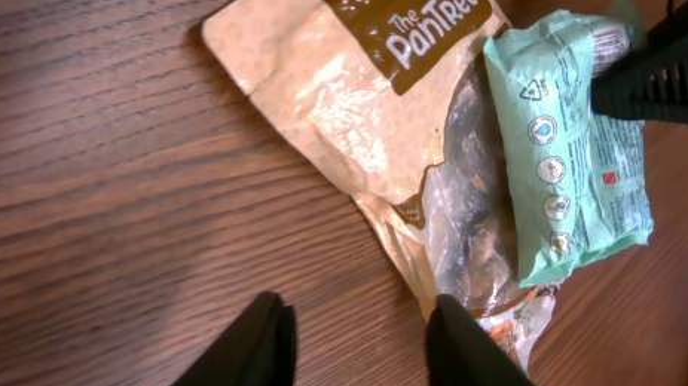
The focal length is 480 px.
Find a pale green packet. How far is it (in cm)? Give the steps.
Pixel: (572, 147)
Endpoints: (554, 13), (592, 261)
Apparent size = sqrt((592 - 554)^2 + (261 - 13)^2) = 251 px
Actual size: about 12.1 cm
Depth = focal length * actual size / apparent size = 480 * 12.1 / 251 = 23.1 cm
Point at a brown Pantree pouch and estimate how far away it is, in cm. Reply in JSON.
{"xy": [346, 42], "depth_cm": 18.0}
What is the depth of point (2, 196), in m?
0.141
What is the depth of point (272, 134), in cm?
19.0
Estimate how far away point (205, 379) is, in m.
0.064
